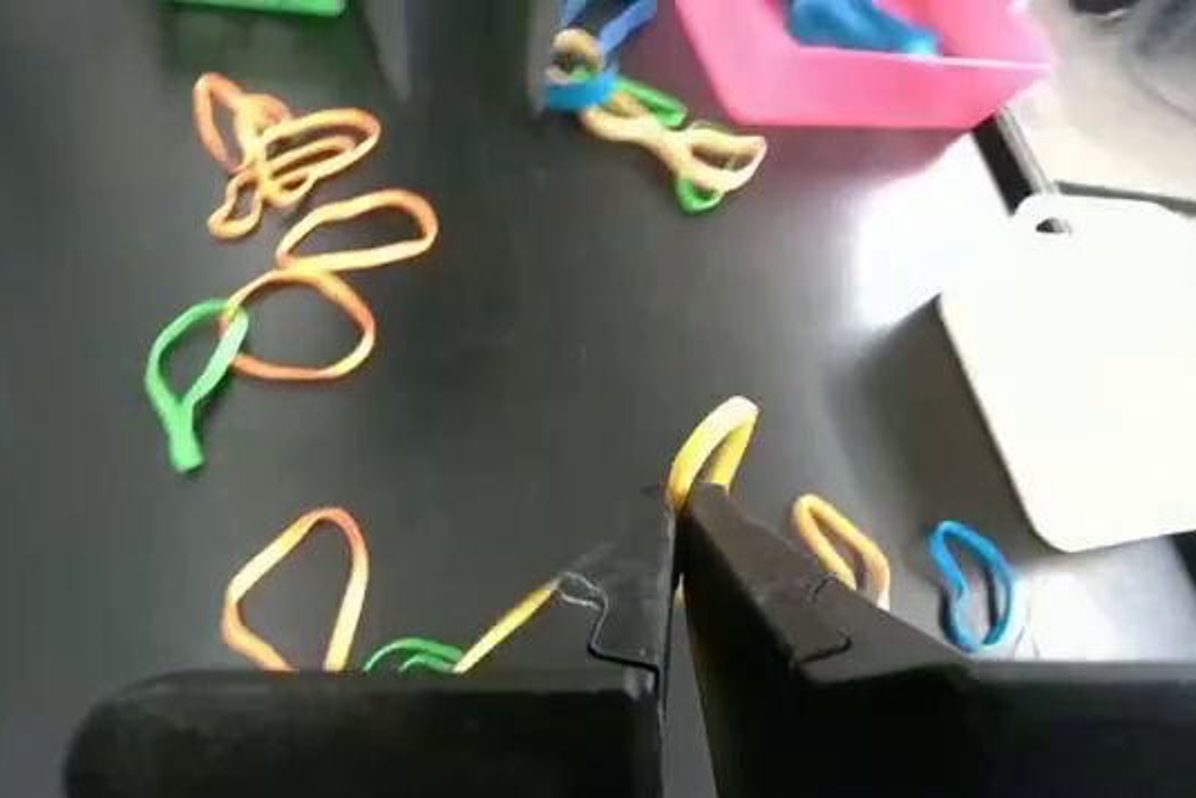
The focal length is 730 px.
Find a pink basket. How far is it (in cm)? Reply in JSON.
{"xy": [788, 81], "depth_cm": 44.8}
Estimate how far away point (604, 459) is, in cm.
34.1
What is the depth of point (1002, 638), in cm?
36.9
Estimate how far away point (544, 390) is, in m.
0.347
